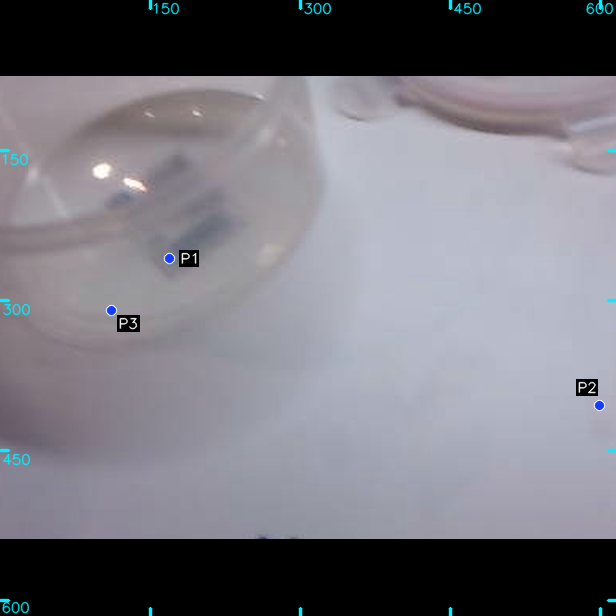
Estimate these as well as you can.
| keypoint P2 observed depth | 22.7 cm. |
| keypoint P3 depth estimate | 29.3 cm. |
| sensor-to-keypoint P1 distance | 30.1 cm. |
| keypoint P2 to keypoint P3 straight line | 18.6 cm. |
